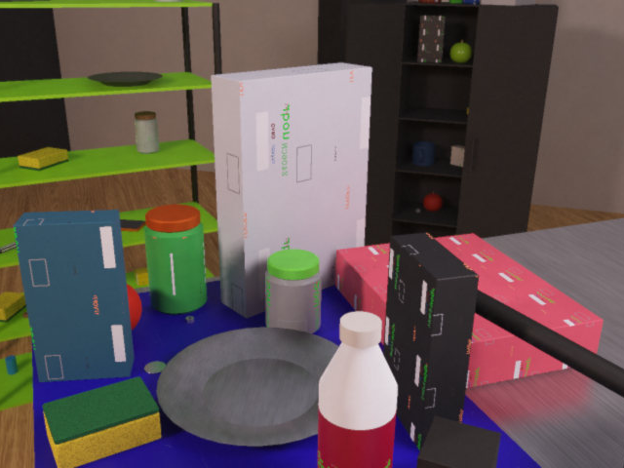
Prompt: Tell me the distance from the camera to the jar at (175, 258). I need it in cm.
Response: 80.6cm

Prompt: What's the z-distance of the box at (428, 331) from the camera (cm)?
Response: 56.0cm

Prompt: Check whether the distance from the camera to the surface at (475, 434) exceeds 90cm. Write 1 for yes and 0 for no.
Response: 0

Prompt: From this vantage point, how far off is the surface at (112, 375) (cm)?
Response: 70.7cm

Prompt: What's the distance to the surface at (104, 411) from the camera position (cm)?
Response: 59.6cm

Prompt: Can you tell how far the surface at (458, 57) is from the camera (cm)?
Response: 230.6cm

Prompt: What is the depth value of the surface at (57, 264) (cm)?
Response: 65.3cm

Prompt: Give an estimate of the distance between the box at (428, 331) and the jar at (175, 258). I need it in cm.
Response: 36.8cm

